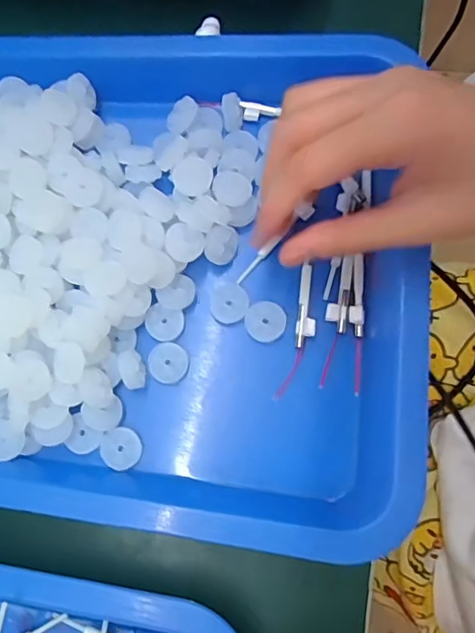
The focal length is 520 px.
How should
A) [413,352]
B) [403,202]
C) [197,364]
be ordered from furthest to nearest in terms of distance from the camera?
[197,364] → [413,352] → [403,202]

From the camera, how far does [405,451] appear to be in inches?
9.40

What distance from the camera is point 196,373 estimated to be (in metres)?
0.277

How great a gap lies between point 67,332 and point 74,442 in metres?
0.058

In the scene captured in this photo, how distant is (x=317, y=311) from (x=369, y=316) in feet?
0.084

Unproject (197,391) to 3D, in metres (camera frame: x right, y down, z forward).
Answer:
(-0.022, 0.039, 0.275)

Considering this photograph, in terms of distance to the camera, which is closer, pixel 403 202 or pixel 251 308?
pixel 403 202

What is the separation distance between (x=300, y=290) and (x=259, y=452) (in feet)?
0.283

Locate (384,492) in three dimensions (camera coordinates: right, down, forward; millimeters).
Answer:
(61, 76, 236)

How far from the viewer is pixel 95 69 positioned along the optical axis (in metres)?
0.300

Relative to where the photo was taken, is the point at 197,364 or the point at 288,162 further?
the point at 197,364

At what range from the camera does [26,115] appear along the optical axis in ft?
0.924

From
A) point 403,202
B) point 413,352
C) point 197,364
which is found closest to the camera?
point 403,202

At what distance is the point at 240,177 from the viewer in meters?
0.291

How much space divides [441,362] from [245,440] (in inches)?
8.93

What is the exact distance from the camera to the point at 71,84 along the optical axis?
295 millimetres

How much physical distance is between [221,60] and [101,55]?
0.227ft

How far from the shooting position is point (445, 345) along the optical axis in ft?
1.425

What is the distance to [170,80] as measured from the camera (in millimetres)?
306

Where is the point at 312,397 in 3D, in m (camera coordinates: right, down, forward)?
(0.036, 0.041, 0.275)

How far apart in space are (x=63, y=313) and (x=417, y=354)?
17.2 centimetres

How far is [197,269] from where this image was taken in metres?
0.289

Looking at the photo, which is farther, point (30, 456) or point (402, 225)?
point (30, 456)
